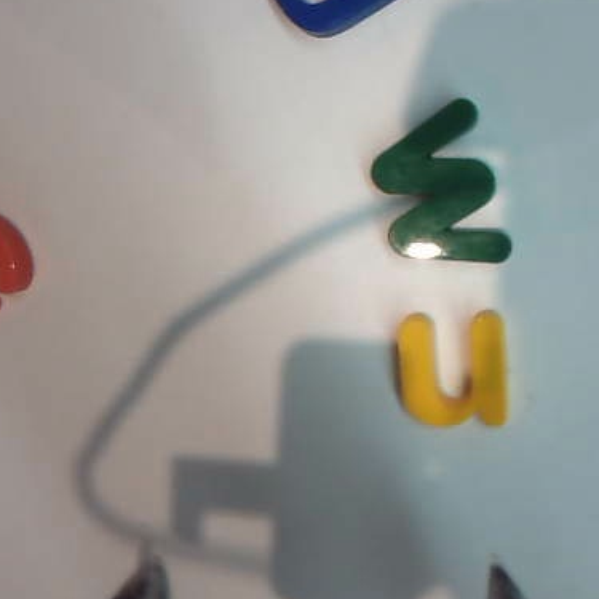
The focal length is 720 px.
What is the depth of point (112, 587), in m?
0.177
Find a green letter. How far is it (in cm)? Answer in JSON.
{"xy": [440, 186], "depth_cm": 14.3}
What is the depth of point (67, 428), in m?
0.172
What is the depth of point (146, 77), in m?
0.154
